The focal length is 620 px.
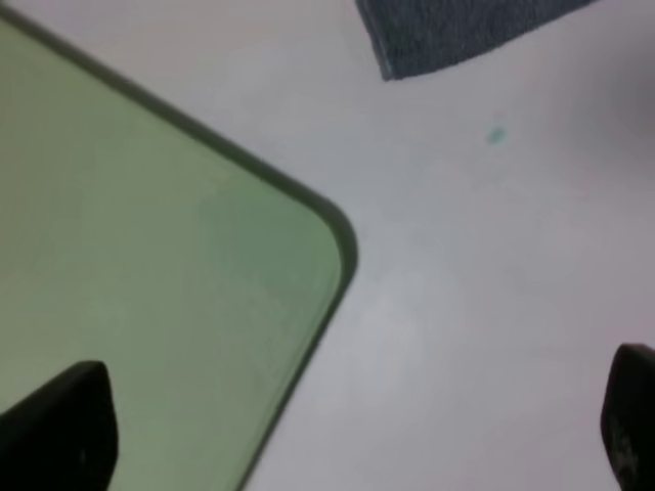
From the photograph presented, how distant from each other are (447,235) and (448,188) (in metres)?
0.024

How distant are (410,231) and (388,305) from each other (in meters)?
0.042

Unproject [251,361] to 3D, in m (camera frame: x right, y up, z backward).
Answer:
(-0.043, -0.068, -0.359)

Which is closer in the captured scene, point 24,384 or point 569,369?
point 569,369

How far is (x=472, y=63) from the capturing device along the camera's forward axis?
0.969ft

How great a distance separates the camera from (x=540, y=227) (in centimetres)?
29.8

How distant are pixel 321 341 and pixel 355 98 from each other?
13.3 centimetres

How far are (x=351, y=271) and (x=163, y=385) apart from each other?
0.467 feet

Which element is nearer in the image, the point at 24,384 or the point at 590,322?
the point at 590,322

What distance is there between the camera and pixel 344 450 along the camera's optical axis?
1.165ft

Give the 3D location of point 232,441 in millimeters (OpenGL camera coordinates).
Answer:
(-56, -119, -375)

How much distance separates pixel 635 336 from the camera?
0.293m

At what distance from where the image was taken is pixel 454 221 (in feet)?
1.020

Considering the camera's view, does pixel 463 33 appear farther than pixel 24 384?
No

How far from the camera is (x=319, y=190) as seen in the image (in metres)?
0.332

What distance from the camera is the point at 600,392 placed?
30.3 cm

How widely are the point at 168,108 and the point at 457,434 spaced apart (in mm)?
238

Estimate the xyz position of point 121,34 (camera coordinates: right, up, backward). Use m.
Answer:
(-0.115, 0.117, -0.353)

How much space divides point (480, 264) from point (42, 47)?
0.919ft

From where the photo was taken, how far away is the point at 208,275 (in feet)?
1.174

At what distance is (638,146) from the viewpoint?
0.919ft
